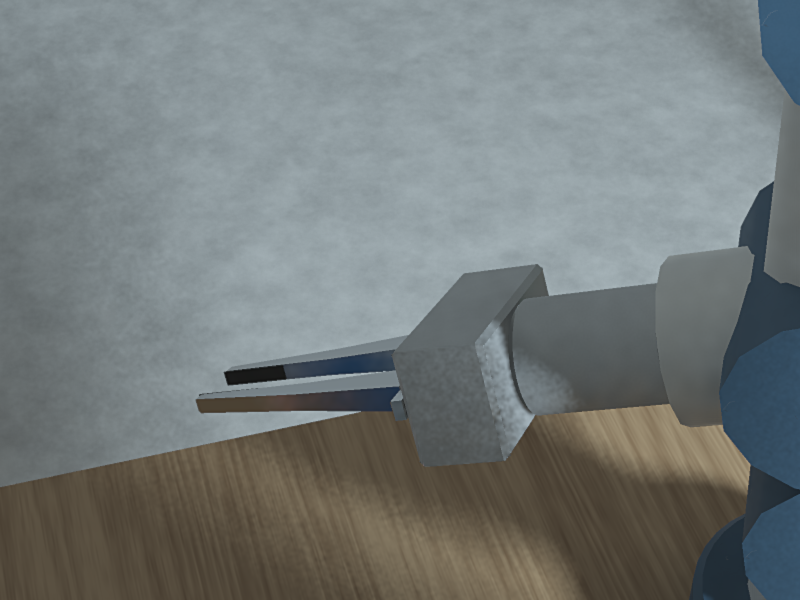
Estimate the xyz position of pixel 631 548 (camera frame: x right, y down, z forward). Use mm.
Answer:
(120, 128, 852)

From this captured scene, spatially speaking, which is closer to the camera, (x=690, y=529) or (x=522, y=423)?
(x=522, y=423)

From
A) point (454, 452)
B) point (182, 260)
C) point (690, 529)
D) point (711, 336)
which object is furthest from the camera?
point (182, 260)

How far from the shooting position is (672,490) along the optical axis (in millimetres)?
881

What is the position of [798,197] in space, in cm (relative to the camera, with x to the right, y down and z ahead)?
(14.6, -3.7, 60.3)

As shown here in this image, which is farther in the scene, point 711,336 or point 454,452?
point 454,452

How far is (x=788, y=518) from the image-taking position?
0.681 m

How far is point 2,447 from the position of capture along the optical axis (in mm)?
2098

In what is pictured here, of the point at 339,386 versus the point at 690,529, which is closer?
the point at 339,386

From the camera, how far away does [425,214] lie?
243.7cm

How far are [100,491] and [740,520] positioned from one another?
0.335m

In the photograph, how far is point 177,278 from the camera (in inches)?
91.86

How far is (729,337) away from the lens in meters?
0.651

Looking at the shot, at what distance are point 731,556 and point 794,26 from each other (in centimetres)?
35.1

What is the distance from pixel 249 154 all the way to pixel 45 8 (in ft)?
1.831

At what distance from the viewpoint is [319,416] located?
2.137 metres

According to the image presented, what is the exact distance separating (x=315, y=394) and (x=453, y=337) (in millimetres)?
81

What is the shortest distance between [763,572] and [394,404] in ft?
0.571

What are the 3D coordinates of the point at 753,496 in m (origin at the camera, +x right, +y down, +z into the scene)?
(0.151, 0.084, 0.705)

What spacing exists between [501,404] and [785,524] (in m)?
0.128

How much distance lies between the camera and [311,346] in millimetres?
2232

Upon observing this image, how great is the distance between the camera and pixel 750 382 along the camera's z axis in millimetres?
631

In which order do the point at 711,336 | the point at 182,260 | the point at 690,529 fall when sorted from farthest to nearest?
the point at 182,260 > the point at 690,529 > the point at 711,336
